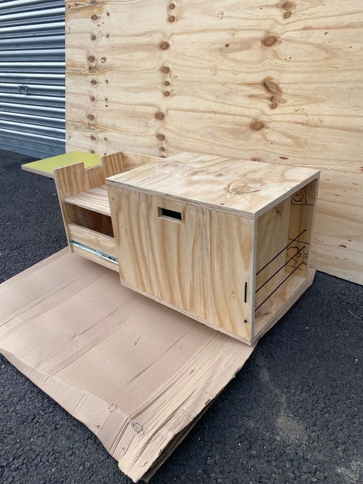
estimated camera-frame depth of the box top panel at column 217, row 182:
1.56m.
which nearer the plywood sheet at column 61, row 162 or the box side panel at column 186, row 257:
The box side panel.
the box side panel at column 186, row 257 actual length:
0.61m.
